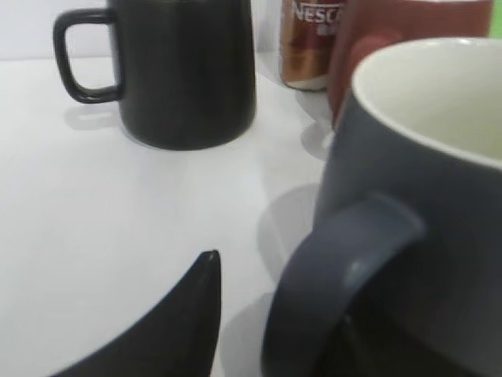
end effector lateral offset to the bottle at (311,21) - Right 0.04 m
TCP centering move for the handle at (351,233) - Right 0.02 m, up 0.03 m
TCP to the bottle at (311,21) along tool axis - 0.20 m
